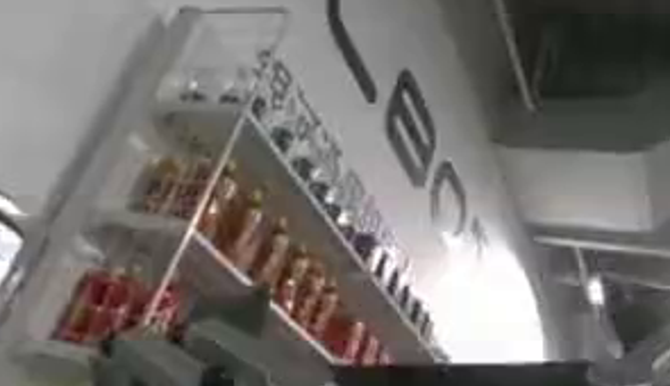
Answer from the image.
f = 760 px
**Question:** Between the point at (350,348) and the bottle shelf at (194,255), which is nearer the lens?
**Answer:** The bottle shelf at (194,255)

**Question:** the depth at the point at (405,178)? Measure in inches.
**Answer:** 144.5 inches

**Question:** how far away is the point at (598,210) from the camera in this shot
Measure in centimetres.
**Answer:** 512.7 centimetres

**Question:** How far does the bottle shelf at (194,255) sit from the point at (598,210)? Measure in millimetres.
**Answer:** 3929 millimetres

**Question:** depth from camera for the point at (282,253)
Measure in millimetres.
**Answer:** 2315 millimetres

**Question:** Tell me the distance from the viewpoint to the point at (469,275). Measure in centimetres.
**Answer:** 462.2 centimetres

